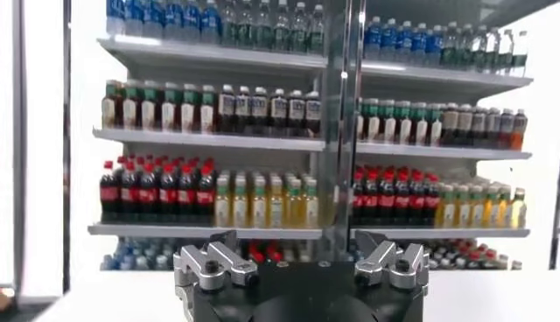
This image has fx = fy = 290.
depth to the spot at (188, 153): 1381mm
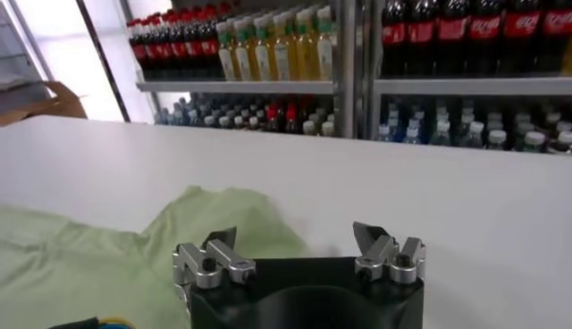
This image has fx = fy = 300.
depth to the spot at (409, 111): 1013mm
